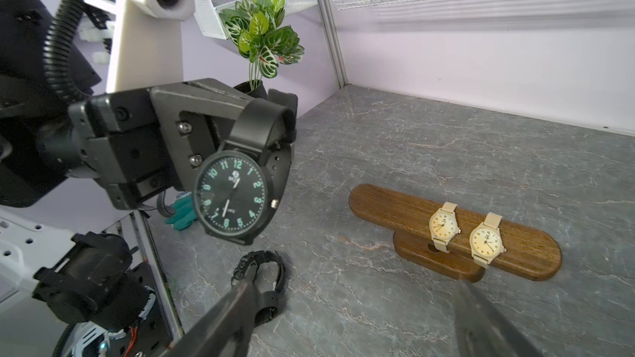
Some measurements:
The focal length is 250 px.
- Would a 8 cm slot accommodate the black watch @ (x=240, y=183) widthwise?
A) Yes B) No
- A) Yes
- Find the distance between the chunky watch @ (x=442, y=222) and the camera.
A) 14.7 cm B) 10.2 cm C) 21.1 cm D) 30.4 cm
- D) 30.4 cm
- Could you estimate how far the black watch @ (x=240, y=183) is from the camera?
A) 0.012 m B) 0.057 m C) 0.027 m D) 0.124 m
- D) 0.124 m
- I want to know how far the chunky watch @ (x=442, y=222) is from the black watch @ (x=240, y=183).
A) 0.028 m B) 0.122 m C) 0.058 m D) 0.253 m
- D) 0.253 m
